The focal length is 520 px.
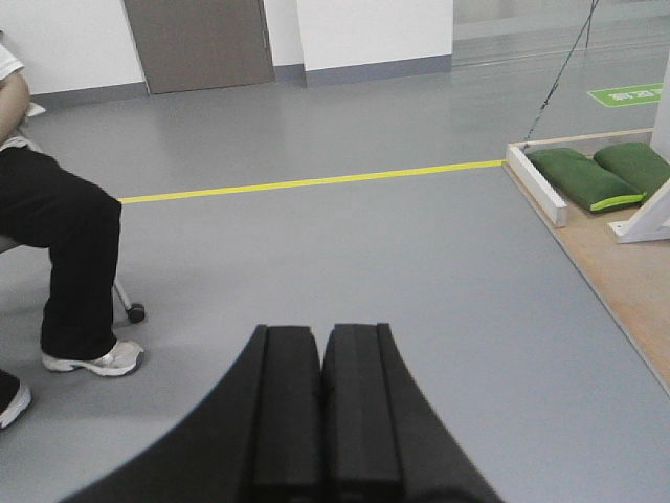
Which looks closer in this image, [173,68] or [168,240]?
[168,240]

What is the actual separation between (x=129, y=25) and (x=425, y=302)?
298.5cm

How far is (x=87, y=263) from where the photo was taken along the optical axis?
1210 mm

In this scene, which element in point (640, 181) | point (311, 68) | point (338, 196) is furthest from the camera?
point (311, 68)

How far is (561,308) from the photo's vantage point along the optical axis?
137.7 centimetres

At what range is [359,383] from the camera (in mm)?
108

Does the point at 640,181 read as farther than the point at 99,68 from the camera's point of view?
No

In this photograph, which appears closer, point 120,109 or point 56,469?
point 56,469

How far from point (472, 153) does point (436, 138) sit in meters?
0.239

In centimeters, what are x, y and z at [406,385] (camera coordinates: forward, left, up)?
(11.2, -1.8, -3.4)

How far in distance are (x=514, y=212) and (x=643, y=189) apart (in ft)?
1.316

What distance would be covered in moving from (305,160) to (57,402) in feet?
4.776

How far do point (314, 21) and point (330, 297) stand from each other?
2.235 metres

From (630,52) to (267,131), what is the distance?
7.484ft

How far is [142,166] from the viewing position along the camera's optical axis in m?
2.597

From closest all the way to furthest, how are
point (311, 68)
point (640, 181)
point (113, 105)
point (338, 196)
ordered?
point (640, 181) → point (338, 196) → point (311, 68) → point (113, 105)

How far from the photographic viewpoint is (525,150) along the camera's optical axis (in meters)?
2.047

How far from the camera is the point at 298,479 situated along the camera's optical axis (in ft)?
0.283

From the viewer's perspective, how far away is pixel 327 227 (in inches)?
73.67

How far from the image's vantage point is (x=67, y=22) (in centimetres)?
345.5

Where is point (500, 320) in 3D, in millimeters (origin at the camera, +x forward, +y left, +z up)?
(1365, -466, -241)

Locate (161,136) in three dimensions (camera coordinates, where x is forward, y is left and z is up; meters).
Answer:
(2.923, 0.905, 0.513)

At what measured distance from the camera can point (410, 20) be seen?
125.53 inches
